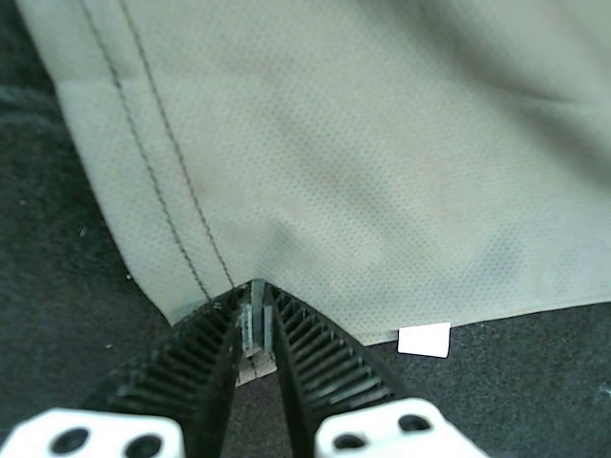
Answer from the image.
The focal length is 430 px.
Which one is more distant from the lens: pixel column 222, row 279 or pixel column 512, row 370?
pixel column 512, row 370

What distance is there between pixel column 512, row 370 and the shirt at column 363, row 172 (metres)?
0.115

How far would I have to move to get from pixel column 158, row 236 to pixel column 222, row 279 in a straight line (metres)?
0.025

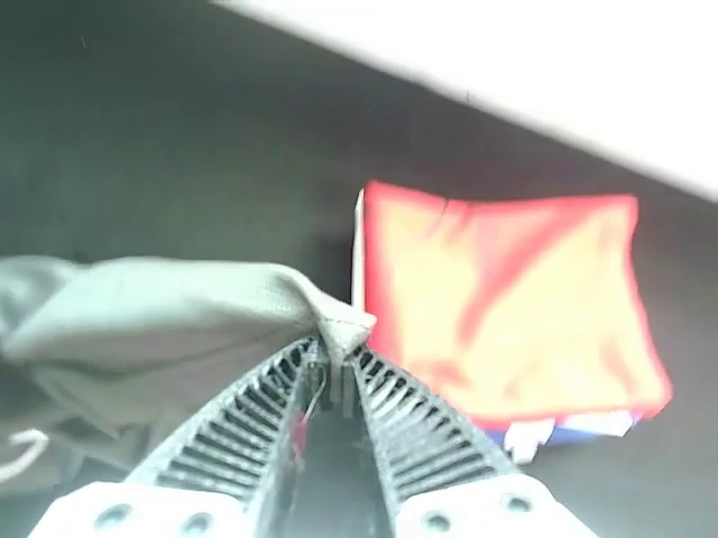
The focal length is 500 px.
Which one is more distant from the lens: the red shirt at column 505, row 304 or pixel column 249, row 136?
pixel column 249, row 136

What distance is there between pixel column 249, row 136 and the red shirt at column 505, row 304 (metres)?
0.220

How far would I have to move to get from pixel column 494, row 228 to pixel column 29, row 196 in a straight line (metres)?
0.293

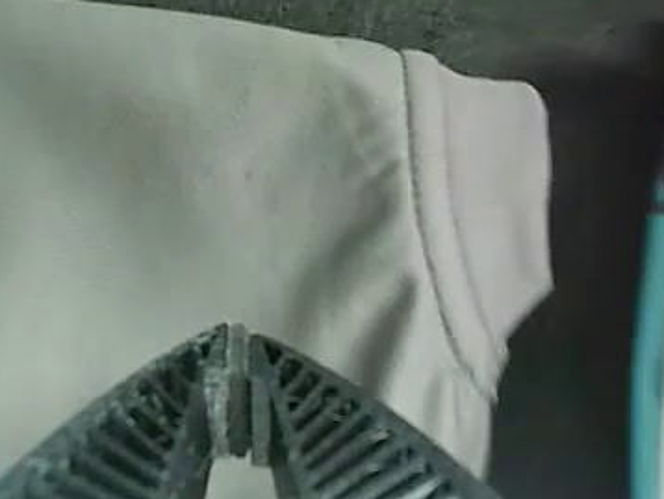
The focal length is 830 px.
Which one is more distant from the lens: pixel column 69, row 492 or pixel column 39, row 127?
pixel column 39, row 127

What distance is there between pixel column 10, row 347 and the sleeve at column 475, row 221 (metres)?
0.098

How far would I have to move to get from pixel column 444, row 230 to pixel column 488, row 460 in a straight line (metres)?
0.055

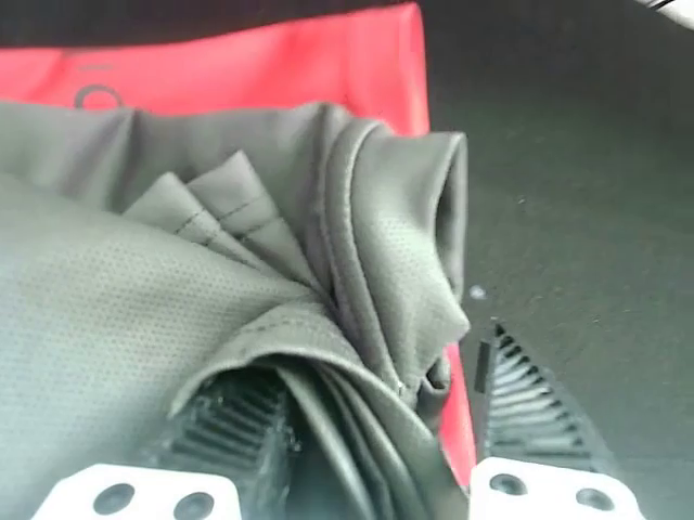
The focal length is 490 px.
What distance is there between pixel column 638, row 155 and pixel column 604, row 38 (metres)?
0.079

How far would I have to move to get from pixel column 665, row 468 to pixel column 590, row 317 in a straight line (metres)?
0.112

